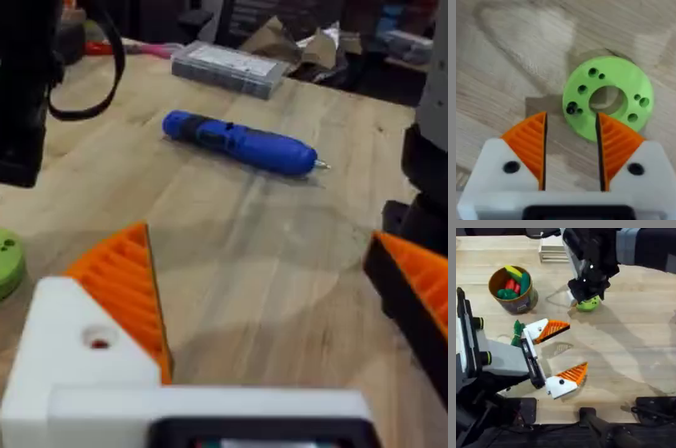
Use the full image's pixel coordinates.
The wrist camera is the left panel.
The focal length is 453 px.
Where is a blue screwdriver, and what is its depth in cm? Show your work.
Position in the image: (240, 141)
Endpoints: (162, 124), (318, 164)
Span in the image = √((318 − 162)² + (164 − 124)²) = 161 px
True span ≈ 20.7 cm
Depth = focal length × true span / span in the image = 453 × 20.7 / 161 = 58.2 cm
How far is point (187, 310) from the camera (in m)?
0.381
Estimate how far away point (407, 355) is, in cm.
36.9
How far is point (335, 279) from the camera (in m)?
0.433
